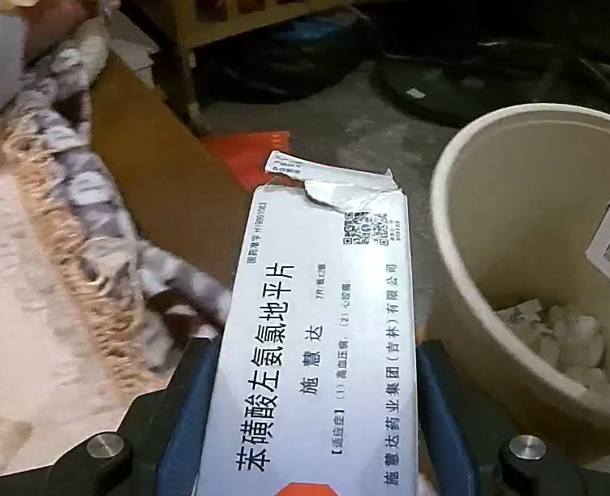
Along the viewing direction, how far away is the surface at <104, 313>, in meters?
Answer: Roughly 0.234 meters
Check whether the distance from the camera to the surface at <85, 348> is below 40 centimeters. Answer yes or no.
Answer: Yes
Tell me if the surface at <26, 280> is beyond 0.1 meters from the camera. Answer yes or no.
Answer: Yes
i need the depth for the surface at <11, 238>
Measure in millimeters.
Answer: Roughly 265 millimeters
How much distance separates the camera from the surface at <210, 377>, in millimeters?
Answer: Roughly 109 millimeters
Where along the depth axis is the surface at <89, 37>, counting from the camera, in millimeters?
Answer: Roughly 389 millimeters
